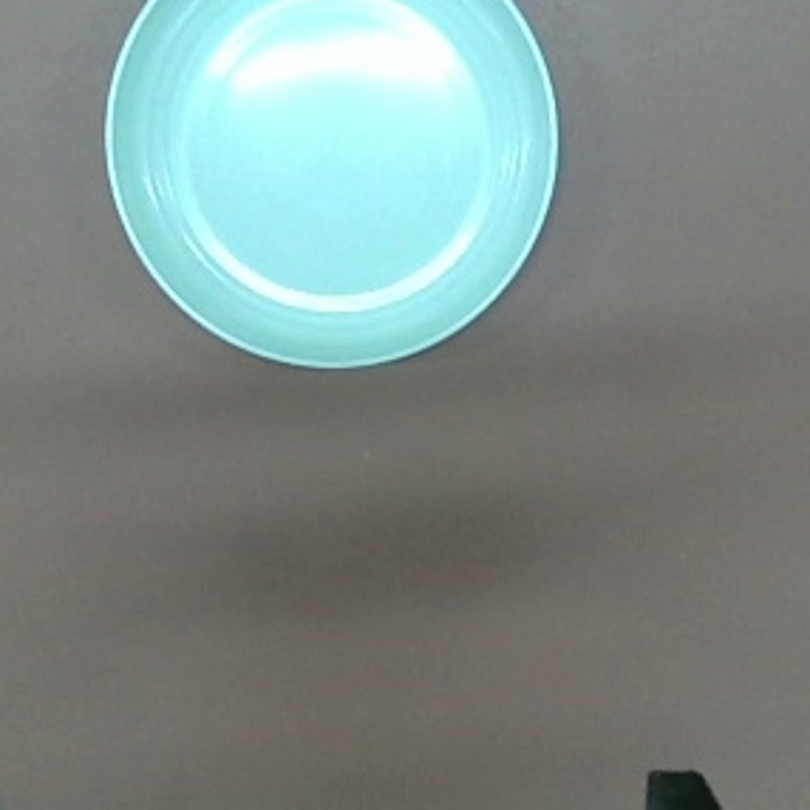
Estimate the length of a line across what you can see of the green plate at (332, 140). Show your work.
Physical size: about 19.8 cm
Edge pixels: (106, 138), (559, 138)
Size in the image = 559 - 106 = 453 px
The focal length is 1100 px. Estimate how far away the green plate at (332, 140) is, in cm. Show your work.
Distance = focal length * physical size / size in the image = 1100 * 19.8 / 453 = 48.1 cm
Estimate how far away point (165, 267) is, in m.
0.491
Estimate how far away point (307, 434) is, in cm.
53.1
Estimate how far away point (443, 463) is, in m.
0.535
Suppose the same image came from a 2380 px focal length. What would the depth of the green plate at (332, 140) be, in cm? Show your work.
Distance = focal length * physical size / size in the image = 2380 * 19.8 / 453 = 104.0 cm
